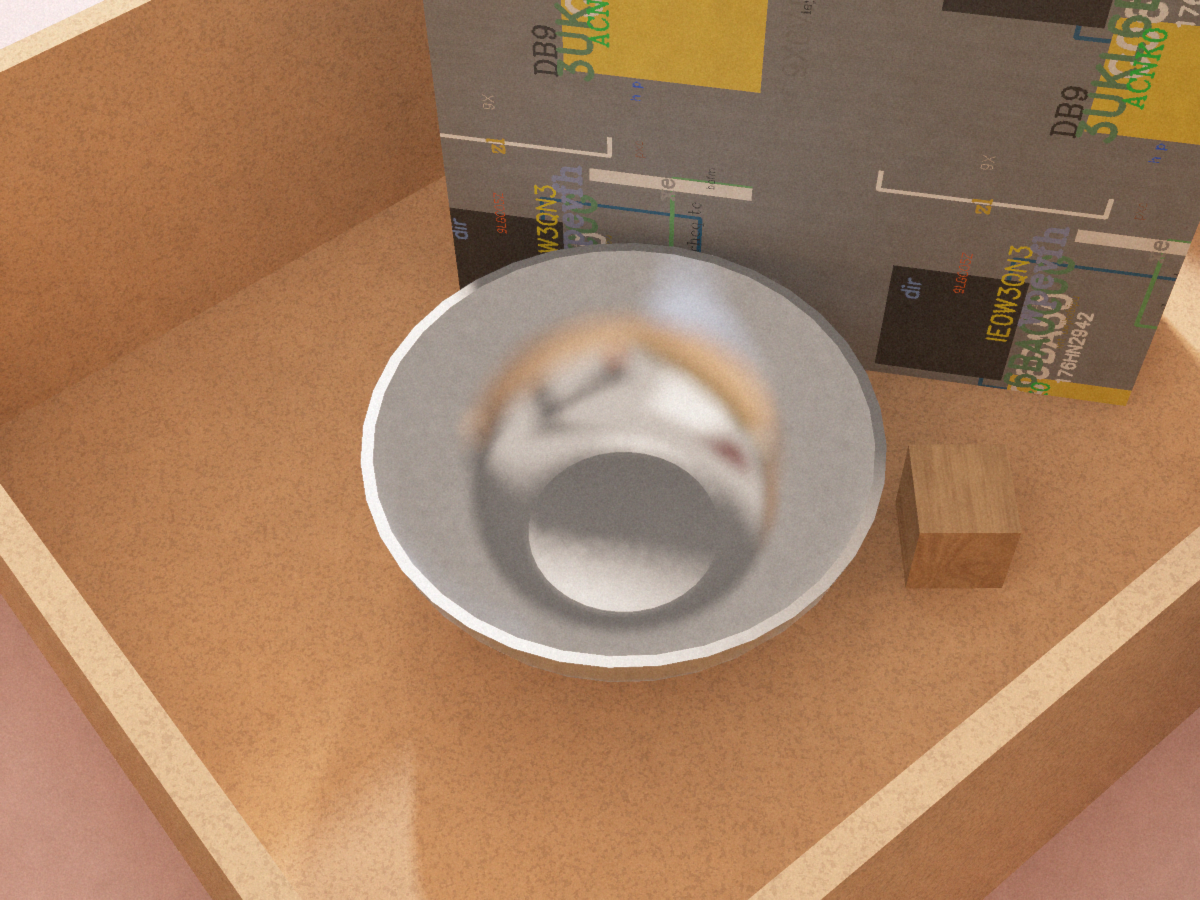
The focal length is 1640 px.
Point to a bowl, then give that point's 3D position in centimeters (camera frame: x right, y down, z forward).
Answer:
(623, 460), at (0.7, 0.3, 48.4)

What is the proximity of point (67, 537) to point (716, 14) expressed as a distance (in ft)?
0.778

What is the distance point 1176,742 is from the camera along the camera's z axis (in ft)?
1.428

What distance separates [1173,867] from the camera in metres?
0.415

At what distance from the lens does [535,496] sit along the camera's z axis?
1.563 ft

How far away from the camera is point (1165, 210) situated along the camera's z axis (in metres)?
0.431

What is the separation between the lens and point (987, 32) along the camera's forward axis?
0.397 meters

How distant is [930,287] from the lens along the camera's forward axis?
47.1 centimetres

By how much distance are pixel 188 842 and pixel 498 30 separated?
0.216m

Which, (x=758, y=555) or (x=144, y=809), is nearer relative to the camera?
(x=144, y=809)

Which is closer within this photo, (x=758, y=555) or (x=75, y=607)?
(x=75, y=607)

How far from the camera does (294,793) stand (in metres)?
0.428

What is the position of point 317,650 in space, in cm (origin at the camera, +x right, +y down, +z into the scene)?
(-7.8, 5.5, 45.2)

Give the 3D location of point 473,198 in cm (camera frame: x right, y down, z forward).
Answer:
(-3.7, -7.3, 47.8)

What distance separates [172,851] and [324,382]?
0.153m

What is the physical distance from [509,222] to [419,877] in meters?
0.189

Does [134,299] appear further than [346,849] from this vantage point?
Yes

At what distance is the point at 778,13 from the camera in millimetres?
404
